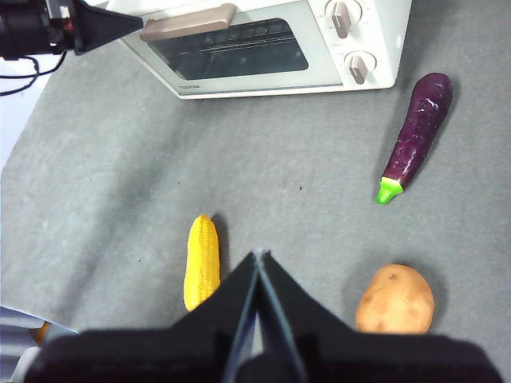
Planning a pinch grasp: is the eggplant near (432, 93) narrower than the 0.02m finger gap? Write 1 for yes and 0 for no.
0
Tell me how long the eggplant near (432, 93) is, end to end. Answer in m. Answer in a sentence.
Measured end to end, the eggplant near (432, 93) is approximately 0.150m.
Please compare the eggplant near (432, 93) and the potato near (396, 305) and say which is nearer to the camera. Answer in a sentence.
Checking the eggplant near (432, 93) against the potato near (396, 305), the one with less depth is the potato.
